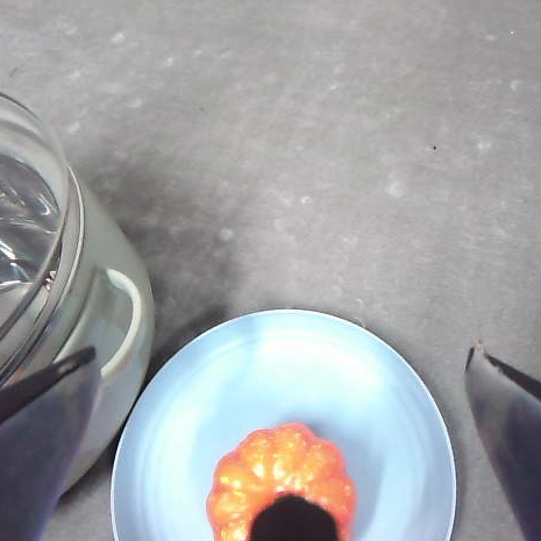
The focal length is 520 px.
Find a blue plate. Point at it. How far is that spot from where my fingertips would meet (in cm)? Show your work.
Where the fingertips would meet: at (284, 361), depth ≈ 13.4 cm
Blue plate: at (267, 369), depth ≈ 36.0 cm
Ahead = object depth − fingertip depth = 36.0 − 13.4 = 22.6 cm
Right of the fingertips ≈ -1.2 cm
Down from the fingertips ≈ 4.9 cm
Distance = √(ahead² + right² + down²) = √(22.6² + (-1.2)² + 4.9²) = 23.2 cm
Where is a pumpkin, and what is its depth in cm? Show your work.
Position in the image: (284, 460)
Edges: (213, 482), (351, 482)
Size in pixels = 351 − 213 = 138 px
Real size ≈ 7.3 cm
Distance from the camera = focal length × real size / size in pixels = 520 × 7.3 / 138 = 27.5 cm
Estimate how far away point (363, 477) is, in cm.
31.9
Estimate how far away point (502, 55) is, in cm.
50.4
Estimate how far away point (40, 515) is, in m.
0.102
